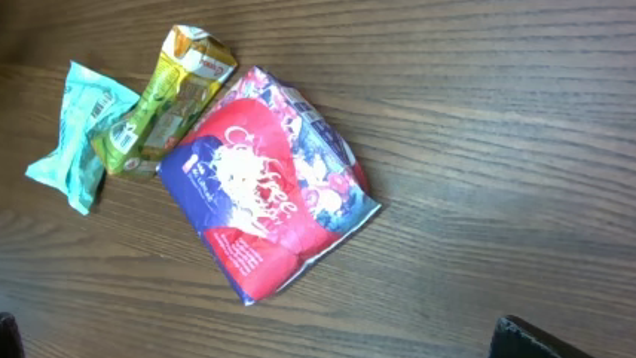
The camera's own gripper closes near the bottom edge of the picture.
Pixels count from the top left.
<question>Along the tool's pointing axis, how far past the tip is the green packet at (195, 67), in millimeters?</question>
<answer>304mm.</answer>
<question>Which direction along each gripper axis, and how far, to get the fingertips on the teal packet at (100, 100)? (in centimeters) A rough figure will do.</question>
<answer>14cm left, 6cm down, 36cm forward.</answer>
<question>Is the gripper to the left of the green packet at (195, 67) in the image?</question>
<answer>No.</answer>
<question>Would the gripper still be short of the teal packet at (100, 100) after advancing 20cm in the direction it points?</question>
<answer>Yes.</answer>
